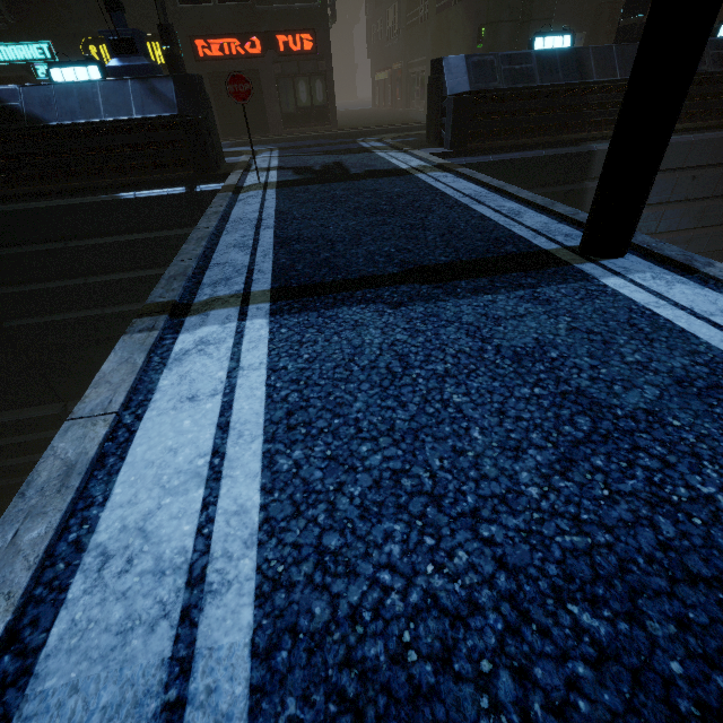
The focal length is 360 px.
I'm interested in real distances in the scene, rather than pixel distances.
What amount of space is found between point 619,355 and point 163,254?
10.3 meters

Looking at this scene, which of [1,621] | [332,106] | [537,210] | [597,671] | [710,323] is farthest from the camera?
[332,106]

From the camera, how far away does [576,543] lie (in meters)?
1.35

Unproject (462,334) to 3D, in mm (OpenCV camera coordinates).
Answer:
(705, -185, 2521)

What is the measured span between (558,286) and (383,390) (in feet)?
6.36

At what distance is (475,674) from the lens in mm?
1068

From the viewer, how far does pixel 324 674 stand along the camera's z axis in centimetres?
109

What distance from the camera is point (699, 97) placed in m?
10.3

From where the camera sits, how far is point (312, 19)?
51.4 ft

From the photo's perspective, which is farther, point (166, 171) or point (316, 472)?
point (166, 171)

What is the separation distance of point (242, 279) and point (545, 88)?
34.2 ft

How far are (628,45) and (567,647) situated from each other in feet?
46.2

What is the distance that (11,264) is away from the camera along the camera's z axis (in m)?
8.96

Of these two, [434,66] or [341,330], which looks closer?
[341,330]

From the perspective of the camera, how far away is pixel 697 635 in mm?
1109

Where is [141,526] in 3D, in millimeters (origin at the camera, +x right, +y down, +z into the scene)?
(-919, 693, 1513)

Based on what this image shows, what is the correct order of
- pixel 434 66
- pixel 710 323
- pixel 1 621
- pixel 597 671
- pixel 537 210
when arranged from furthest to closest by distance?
pixel 434 66
pixel 537 210
pixel 710 323
pixel 1 621
pixel 597 671

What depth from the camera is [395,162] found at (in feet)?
28.6

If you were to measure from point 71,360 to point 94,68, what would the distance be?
25.4ft

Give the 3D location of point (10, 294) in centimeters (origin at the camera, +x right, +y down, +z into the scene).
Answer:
(-907, -174, 934)

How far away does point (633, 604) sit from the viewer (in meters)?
1.18

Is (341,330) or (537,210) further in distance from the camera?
(537,210)

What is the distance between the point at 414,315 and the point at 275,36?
19318 millimetres
